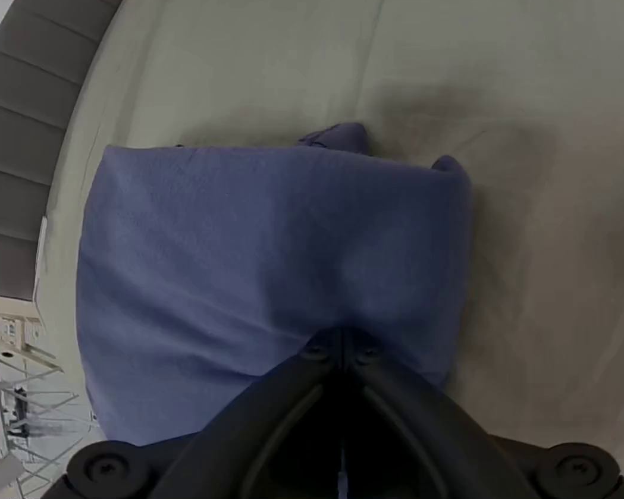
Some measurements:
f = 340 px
1. Please report the distance between the lens and point column 199, row 17.
0.241 m.
2. how far between point column 199, row 17 and point column 530, row 145
0.289 m.
3. Please report the distance between the lens and point column 441, row 408.
0.065 m.
4. what's the real distance point column 191, row 66 to point column 508, row 427
0.282 m.
5. How much distance separates the camera from point column 422, row 77?
0.104 m.
6. In this image, is point column 487, row 226 over 0.068 m away from the camera? Write 1 for yes and 0 for no.
1
